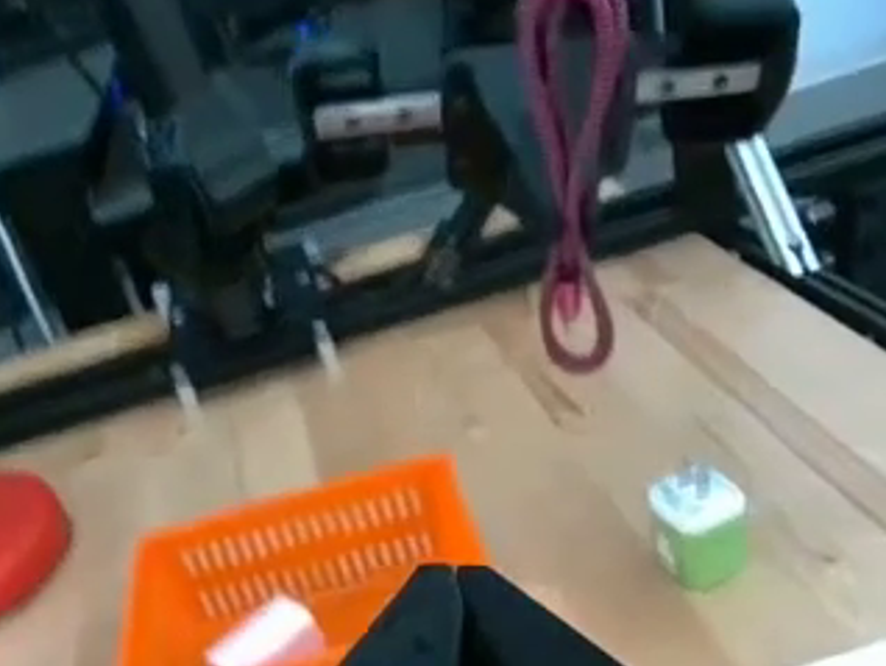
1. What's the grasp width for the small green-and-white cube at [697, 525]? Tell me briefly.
I'd estimate 1.5 in.
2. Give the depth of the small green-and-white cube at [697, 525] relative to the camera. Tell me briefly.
Approximately 14.8 in.
